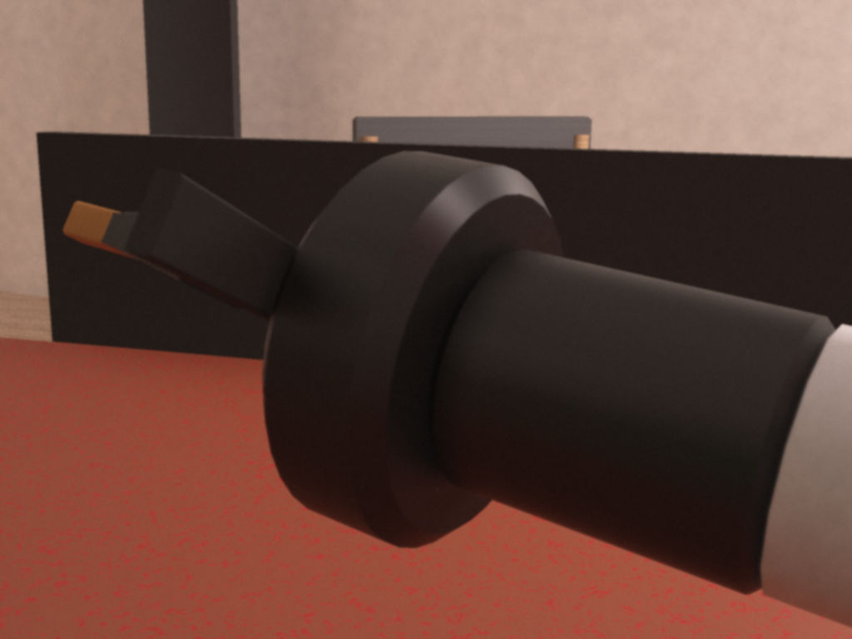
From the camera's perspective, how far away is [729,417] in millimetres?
148

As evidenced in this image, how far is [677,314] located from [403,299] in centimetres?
4.5

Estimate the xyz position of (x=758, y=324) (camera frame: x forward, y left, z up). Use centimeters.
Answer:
(15.7, -5.2, -0.1)

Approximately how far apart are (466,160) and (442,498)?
6.6cm

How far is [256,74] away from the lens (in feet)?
11.49

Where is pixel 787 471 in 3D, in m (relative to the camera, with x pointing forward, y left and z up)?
(0.144, -0.052, -0.022)

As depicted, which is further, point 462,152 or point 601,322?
point 462,152

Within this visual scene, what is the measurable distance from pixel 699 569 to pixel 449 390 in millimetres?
50

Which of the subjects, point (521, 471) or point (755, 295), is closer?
point (521, 471)

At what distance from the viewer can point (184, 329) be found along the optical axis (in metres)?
0.99

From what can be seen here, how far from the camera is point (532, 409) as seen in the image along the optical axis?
0.538 feet

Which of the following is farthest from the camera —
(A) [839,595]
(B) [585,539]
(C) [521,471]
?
(B) [585,539]

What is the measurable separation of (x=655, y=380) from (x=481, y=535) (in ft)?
1.30

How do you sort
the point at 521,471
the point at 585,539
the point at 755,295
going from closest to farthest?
the point at 521,471 < the point at 585,539 < the point at 755,295

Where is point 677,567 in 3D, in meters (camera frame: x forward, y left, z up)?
(0.164, -0.042, -0.041)

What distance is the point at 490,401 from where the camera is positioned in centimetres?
16.8

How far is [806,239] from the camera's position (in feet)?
2.73

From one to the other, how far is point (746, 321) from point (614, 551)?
38.5 centimetres

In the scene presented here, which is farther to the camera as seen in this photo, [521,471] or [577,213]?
[577,213]

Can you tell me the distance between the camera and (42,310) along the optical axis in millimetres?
3881

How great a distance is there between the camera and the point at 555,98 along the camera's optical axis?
3.10 meters

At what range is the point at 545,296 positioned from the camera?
0.17 metres

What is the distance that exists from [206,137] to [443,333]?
0.81 metres
